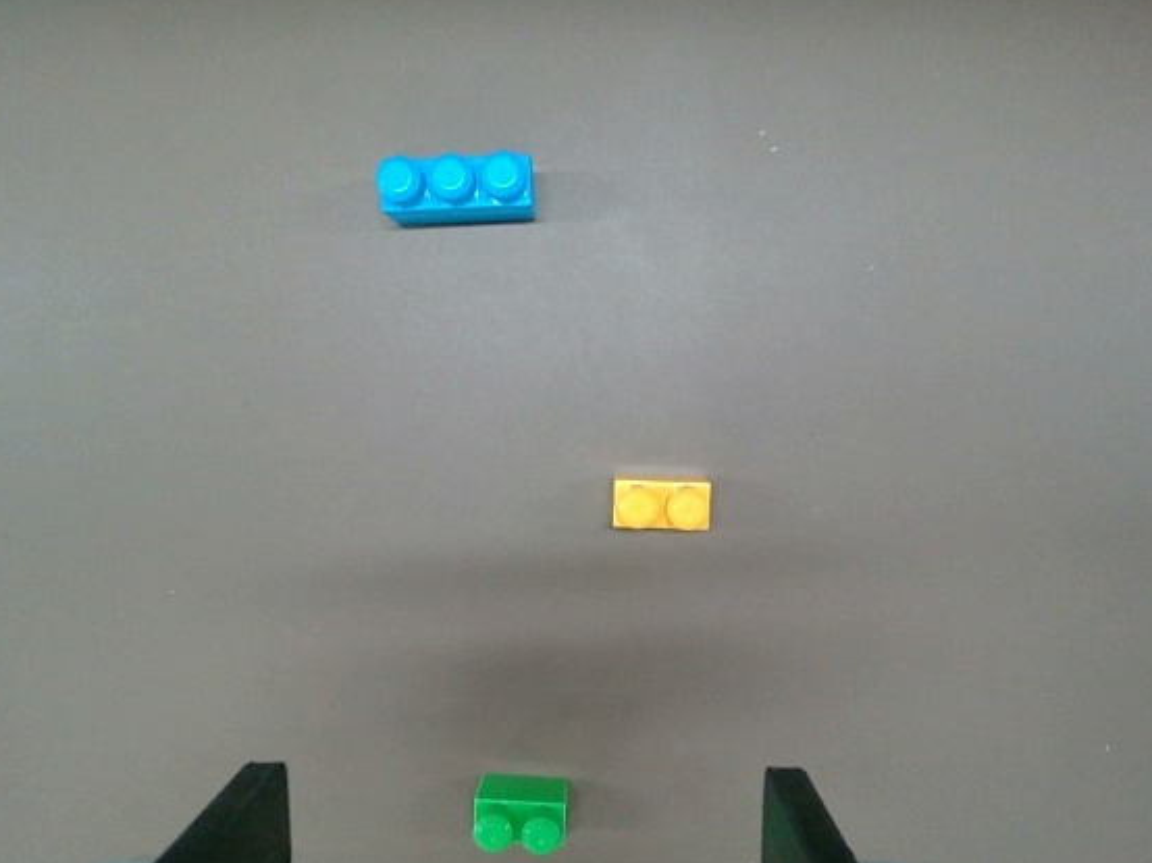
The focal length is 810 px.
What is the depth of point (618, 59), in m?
0.523
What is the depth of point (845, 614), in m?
0.565
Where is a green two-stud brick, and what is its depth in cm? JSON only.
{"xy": [516, 809], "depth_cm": 54.7}
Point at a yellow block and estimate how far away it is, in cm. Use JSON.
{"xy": [645, 504], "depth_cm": 51.6}
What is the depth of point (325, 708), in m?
0.576
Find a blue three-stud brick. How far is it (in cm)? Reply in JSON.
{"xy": [452, 190], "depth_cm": 49.0}
